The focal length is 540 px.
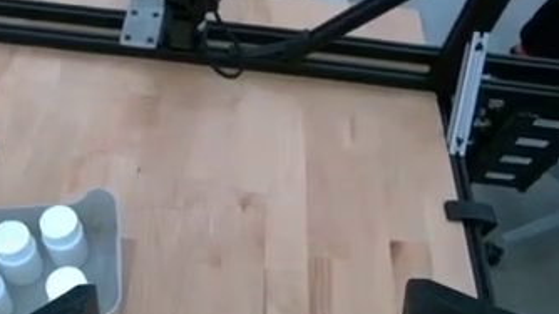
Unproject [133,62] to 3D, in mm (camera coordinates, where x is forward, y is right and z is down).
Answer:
(735, -202, -130)

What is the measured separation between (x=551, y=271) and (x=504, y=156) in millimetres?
966

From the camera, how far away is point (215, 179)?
2.100 ft

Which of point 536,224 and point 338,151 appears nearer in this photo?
point 338,151

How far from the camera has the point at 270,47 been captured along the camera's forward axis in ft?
2.502

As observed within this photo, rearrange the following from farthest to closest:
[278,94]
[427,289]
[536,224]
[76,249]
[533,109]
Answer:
[536,224], [533,109], [278,94], [76,249], [427,289]

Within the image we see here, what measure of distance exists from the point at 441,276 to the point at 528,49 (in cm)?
114.0

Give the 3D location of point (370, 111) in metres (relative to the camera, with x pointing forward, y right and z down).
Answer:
(0.763, 0.118, -0.060)

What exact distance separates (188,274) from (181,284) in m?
0.014

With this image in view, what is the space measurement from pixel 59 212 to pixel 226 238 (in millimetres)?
187

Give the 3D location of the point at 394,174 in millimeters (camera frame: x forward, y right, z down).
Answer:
(699, 138, 23)

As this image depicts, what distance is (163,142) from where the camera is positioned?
0.659 m

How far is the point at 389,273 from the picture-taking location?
608 mm

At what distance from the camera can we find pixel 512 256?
1.695 m

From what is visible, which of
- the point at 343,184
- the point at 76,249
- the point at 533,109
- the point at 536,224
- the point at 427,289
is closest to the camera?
the point at 427,289

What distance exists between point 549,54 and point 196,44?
1.103m

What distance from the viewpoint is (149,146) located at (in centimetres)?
65.2

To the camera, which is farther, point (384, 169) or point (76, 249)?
point (384, 169)

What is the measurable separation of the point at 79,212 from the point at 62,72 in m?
0.262

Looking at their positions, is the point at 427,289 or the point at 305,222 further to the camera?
the point at 305,222

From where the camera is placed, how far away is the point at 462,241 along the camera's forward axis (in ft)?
2.147

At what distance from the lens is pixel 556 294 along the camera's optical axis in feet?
5.376

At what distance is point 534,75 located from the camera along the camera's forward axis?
85.0 cm
